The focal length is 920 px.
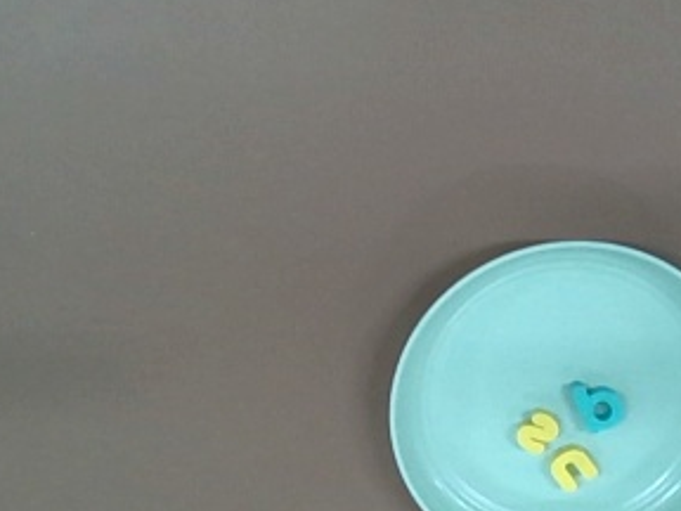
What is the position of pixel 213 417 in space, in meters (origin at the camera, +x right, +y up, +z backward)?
(-0.071, -0.093, -0.536)

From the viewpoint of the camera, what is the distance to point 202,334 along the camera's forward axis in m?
0.525

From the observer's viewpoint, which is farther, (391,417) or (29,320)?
(29,320)

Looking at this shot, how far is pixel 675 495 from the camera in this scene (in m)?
0.504

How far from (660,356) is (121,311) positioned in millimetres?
301

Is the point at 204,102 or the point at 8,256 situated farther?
the point at 8,256

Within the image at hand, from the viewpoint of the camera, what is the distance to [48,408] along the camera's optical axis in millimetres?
545

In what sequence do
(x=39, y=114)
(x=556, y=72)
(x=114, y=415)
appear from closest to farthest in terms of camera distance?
(x=556, y=72)
(x=39, y=114)
(x=114, y=415)

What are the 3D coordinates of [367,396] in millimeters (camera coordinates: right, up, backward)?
(16, -81, -524)

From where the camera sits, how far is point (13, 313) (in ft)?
1.747

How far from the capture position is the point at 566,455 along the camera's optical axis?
510mm

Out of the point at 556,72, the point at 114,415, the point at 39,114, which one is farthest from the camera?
the point at 114,415

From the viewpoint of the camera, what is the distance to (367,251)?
1.651 feet

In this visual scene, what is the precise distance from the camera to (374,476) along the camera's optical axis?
1.757ft

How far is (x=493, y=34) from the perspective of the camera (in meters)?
0.468

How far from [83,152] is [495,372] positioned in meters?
0.250

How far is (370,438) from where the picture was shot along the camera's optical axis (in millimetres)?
530

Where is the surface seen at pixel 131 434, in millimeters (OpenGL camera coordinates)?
(-118, -103, -544)

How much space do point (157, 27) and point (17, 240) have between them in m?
0.139

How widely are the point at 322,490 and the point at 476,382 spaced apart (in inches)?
4.51

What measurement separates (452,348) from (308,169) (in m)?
0.125

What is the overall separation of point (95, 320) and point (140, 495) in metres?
0.109

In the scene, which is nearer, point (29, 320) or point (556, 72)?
point (556, 72)
